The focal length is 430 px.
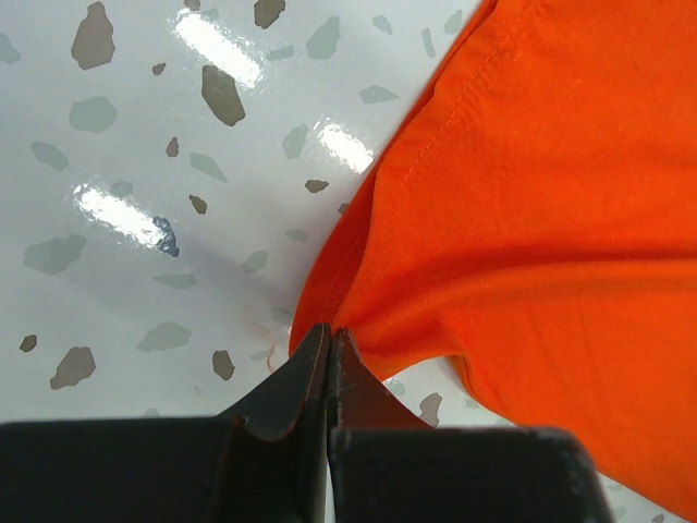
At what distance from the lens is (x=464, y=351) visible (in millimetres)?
195

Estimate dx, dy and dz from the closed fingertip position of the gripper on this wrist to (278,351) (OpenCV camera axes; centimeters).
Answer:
(-2.5, 1.2, 3.2)

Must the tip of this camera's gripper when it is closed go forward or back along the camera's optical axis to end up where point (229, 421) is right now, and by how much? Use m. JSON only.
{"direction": "back", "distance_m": 0.112}

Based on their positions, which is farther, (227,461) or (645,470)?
(645,470)

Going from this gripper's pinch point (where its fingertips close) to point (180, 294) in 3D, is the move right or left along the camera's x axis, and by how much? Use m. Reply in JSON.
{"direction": "left", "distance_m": 0.060}

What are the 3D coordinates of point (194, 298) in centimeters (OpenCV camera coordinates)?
(-6.3, 1.3, 16.7)

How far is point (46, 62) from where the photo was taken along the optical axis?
136mm

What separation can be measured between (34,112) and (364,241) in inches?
4.81

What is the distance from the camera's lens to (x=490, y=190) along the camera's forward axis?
7.20 inches

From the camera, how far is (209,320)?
0.17 meters

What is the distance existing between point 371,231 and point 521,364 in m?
0.10

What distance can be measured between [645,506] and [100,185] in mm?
347

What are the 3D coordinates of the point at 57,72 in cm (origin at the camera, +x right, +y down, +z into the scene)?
(-9.8, -6.3, 13.8)

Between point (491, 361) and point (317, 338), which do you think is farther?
point (491, 361)

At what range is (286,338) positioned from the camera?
0.18 meters

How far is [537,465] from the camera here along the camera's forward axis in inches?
1.25

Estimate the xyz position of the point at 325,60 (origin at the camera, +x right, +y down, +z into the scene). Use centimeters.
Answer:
(-1.1, -7.6, 15.6)

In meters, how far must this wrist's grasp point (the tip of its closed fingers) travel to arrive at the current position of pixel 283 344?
0.04

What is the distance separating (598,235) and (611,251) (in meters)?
0.01

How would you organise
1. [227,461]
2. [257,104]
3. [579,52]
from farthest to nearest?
[579,52] > [257,104] > [227,461]

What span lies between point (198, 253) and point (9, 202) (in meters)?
0.06

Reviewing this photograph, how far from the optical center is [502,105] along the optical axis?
174mm

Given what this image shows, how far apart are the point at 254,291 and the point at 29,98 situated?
0.10m

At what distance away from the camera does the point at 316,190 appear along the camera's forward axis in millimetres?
167

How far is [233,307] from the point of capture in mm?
171

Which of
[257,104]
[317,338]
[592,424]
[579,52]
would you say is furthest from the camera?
[592,424]

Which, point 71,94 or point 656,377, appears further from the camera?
point 656,377
